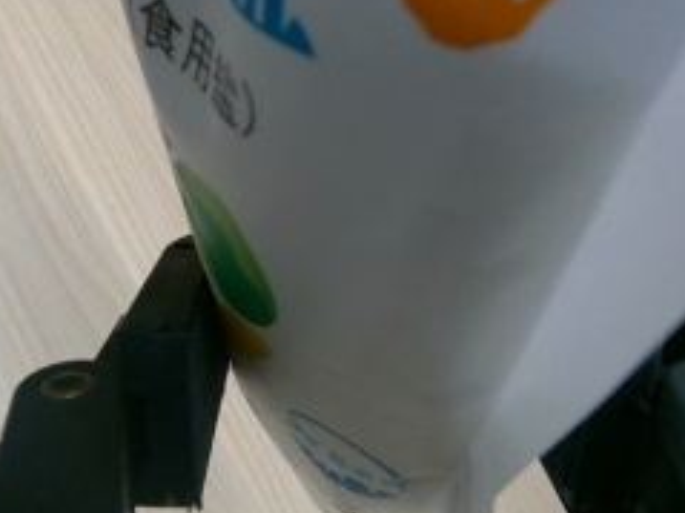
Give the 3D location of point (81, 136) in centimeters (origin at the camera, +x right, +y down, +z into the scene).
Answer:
(-12.0, -5.6, 27.9)

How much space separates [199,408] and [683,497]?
55 millimetres

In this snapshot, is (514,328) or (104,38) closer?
(514,328)

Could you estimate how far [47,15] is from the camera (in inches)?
11.47

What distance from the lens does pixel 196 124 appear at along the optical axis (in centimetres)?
6.0

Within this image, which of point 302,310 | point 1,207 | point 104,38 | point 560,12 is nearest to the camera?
point 560,12

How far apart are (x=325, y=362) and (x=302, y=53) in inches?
1.44

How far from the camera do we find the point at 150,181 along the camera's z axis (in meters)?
0.30

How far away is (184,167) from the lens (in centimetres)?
6.6

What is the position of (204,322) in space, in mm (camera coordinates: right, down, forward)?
(-18, 8, 79)

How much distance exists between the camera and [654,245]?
50 mm

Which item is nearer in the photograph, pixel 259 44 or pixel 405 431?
pixel 259 44

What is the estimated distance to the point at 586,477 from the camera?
3.12 inches

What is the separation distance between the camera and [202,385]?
0.08 meters

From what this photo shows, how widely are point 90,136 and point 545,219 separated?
275mm

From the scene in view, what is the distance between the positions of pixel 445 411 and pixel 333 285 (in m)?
0.02

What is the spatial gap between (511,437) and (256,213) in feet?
0.12

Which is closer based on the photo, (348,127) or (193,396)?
(348,127)

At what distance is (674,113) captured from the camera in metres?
0.04

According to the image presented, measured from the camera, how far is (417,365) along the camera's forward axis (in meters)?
0.07

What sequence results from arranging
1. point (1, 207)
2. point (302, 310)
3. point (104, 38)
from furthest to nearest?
point (104, 38), point (1, 207), point (302, 310)

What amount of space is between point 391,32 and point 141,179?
276 mm

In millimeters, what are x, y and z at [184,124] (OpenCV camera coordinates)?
(-16, -13, 61)
